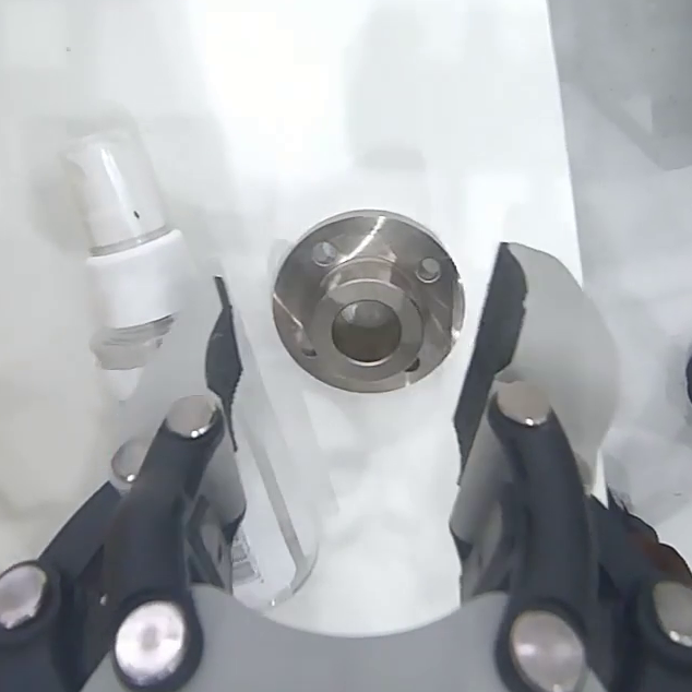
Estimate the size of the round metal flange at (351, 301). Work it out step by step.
Physical size ≈ 5.4 cm
Endpoints: (273, 301), (463, 301)
Size in the image = 463 − 273 = 190 px
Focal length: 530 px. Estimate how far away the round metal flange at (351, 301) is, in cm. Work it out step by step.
Depth = focal length × physical size ÷ size in the image = 530 × 5.4 ÷ 190 = 15.1 cm
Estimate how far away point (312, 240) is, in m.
0.14
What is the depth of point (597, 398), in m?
0.09
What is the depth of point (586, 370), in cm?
9.2
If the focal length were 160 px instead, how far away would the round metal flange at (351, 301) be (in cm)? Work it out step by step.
Depth = focal length × physical size ÷ size in the image = 160 × 5.4 ÷ 190 = 4.5 cm
